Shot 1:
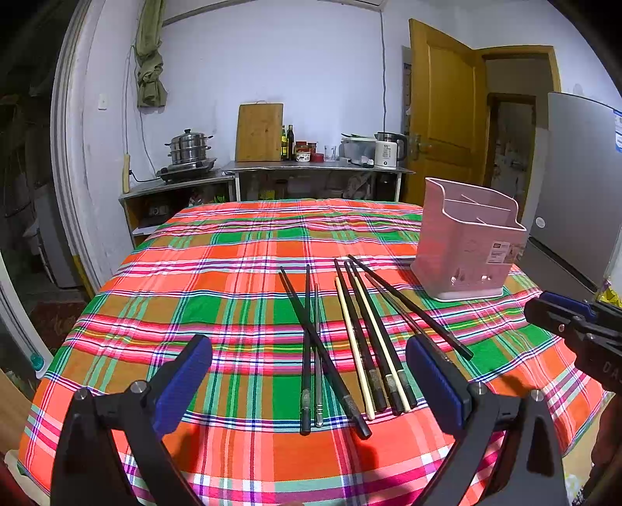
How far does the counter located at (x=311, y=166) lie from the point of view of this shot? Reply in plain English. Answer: The distance between the lens and the counter located at (x=311, y=166) is 1298 millimeters.
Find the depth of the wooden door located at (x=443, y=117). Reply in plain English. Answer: The estimated depth of the wooden door located at (x=443, y=117) from the camera is 1265 millimeters.
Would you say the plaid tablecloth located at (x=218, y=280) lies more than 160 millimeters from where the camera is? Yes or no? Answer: yes
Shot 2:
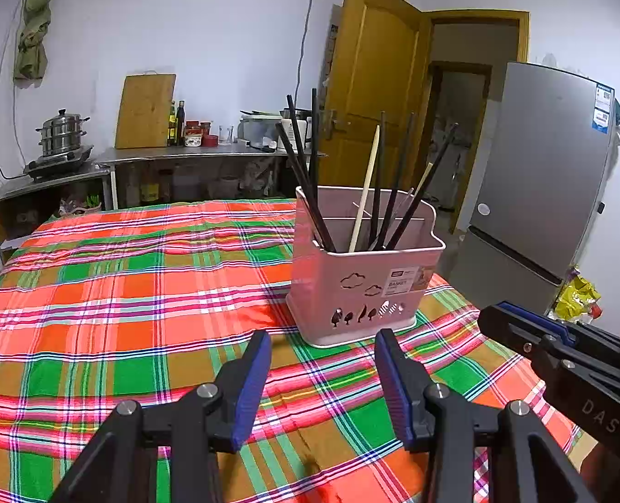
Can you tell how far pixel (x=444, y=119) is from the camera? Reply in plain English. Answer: Relative to the camera, pixel (x=444, y=119) sits at a depth of 3178 millimeters.
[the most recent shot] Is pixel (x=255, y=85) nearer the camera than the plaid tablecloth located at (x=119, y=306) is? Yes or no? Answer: no
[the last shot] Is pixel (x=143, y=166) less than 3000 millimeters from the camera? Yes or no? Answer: yes
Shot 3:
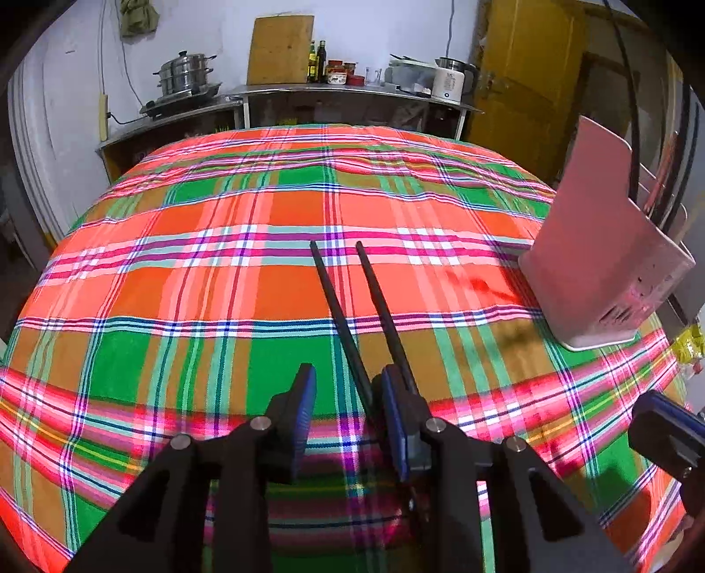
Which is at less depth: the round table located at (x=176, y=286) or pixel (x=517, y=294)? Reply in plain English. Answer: Of the round table located at (x=176, y=286) and pixel (x=517, y=294), the lower depth value goes to the round table located at (x=176, y=286).
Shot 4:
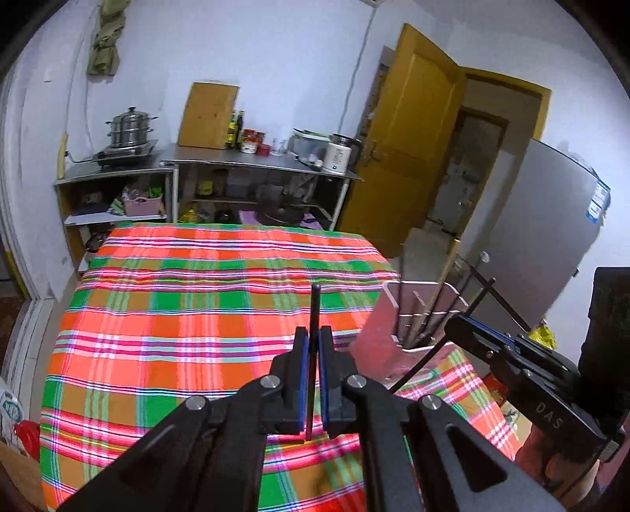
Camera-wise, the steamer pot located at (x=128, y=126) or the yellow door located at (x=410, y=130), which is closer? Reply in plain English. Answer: Of the steamer pot located at (x=128, y=126) and the yellow door located at (x=410, y=130), nearest the camera position is the steamer pot.
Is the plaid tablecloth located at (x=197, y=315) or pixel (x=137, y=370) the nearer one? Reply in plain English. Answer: Between pixel (x=137, y=370) and the plaid tablecloth located at (x=197, y=315), the nearer to the camera turns out to be pixel (x=137, y=370).
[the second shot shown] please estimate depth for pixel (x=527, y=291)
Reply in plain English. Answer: The estimated depth of pixel (x=527, y=291) from the camera is 842 millimeters.
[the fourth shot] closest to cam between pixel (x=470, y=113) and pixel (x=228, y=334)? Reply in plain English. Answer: In the depth comparison of pixel (x=470, y=113) and pixel (x=228, y=334), the closer one is pixel (x=228, y=334).
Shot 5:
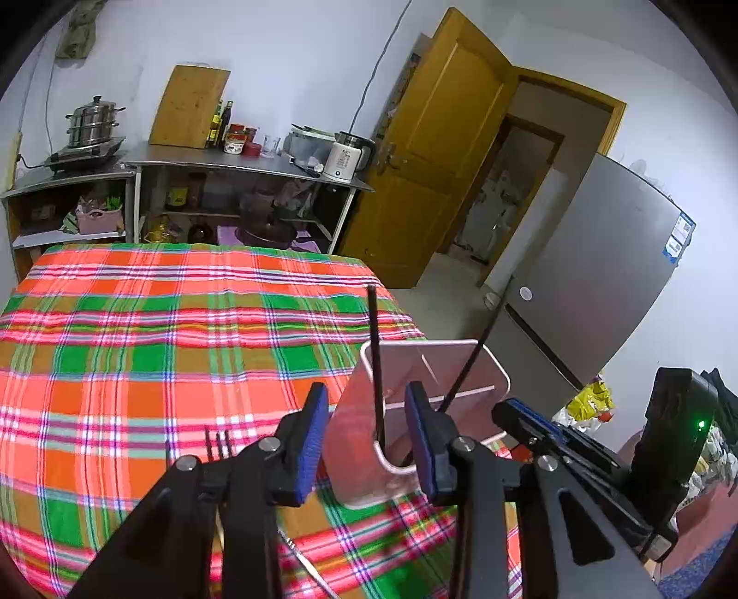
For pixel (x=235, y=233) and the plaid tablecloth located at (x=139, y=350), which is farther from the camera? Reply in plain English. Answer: Checking pixel (x=235, y=233) against the plaid tablecloth located at (x=139, y=350), the farther from the camera turns out to be pixel (x=235, y=233).
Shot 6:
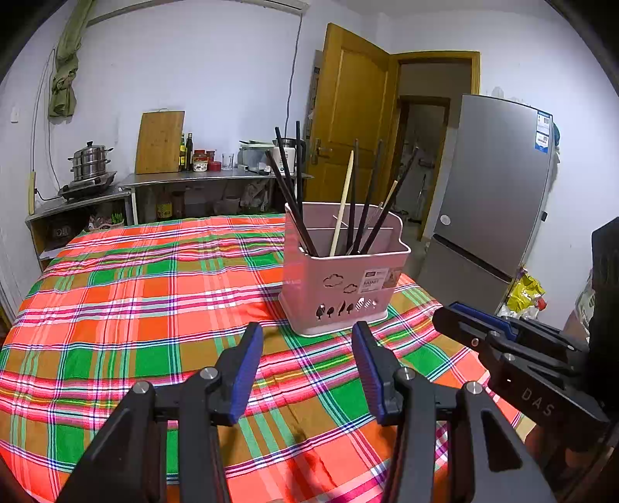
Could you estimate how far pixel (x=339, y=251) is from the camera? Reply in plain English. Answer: Seen from the camera, pixel (x=339, y=251) lies at a depth of 289 millimeters.
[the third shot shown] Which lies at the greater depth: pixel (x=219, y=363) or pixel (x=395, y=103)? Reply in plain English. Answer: Out of pixel (x=219, y=363) and pixel (x=395, y=103), the one further from the camera is pixel (x=395, y=103).
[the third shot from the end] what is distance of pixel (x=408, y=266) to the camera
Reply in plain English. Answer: Pixel (x=408, y=266) sits 2241 millimeters from the camera.
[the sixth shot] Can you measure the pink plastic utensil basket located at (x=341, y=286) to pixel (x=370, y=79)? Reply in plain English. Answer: Measured point to point, the pink plastic utensil basket located at (x=341, y=286) and pixel (x=370, y=79) are 1927 millimeters apart.
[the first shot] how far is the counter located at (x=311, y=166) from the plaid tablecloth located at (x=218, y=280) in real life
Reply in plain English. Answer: The actual distance between the plaid tablecloth located at (x=218, y=280) and the counter located at (x=311, y=166) is close to 1174 millimeters.
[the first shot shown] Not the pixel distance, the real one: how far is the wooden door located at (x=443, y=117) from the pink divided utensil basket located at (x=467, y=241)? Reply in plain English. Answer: A string stretched from the wooden door located at (x=443, y=117) to the pink divided utensil basket located at (x=467, y=241) would measure 1678 millimeters.
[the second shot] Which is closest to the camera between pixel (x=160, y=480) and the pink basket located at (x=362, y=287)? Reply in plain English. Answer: Of pixel (x=160, y=480) and the pink basket located at (x=362, y=287), the camera is closer to pixel (x=160, y=480).
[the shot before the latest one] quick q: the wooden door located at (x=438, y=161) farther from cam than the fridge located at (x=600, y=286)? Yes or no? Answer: yes
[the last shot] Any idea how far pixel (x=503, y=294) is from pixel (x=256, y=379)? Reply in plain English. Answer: The 3D distance between pixel (x=503, y=294) and pixel (x=256, y=379) comes to 1077 millimeters.
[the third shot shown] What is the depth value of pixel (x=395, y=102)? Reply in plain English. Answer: Pixel (x=395, y=102) has a depth from the camera of 1167 millimeters.
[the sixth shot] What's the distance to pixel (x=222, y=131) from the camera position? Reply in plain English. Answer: As far as I can tell, pixel (x=222, y=131) is 1422 millimeters from the camera.
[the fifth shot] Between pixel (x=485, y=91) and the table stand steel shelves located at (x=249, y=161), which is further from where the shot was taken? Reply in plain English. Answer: Of the table stand steel shelves located at (x=249, y=161) and pixel (x=485, y=91), the one with the larger depth is pixel (x=485, y=91).
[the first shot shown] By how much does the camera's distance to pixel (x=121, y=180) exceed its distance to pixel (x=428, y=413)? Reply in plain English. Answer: The distance from the camera to pixel (x=121, y=180) exceeds that to pixel (x=428, y=413) by 858 millimeters.
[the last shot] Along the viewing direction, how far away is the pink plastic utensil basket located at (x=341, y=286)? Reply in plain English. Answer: The pink plastic utensil basket located at (x=341, y=286) has a depth from the camera of 264 millimeters.
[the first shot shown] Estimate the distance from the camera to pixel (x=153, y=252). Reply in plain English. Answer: In camera coordinates, pixel (x=153, y=252) has a depth of 366 millimeters.
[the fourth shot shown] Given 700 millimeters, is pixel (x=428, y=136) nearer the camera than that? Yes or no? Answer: no
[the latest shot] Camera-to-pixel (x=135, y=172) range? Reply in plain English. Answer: As far as I can tell, pixel (x=135, y=172) is 1197 millimeters from the camera.
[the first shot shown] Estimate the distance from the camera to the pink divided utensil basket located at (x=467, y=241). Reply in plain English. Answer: Measured from the camera, the pink divided utensil basket located at (x=467, y=241) is 231 millimeters away.
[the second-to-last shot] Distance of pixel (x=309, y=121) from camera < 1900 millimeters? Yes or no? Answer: yes
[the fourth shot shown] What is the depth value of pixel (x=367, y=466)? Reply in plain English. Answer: Pixel (x=367, y=466) lies at roughly 46 millimeters from the camera.
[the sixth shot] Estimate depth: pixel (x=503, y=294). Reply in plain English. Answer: The camera is separated from pixel (x=503, y=294) by 775 millimeters.
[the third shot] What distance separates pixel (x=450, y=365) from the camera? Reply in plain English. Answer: The depth of pixel (x=450, y=365) is 134 millimeters.
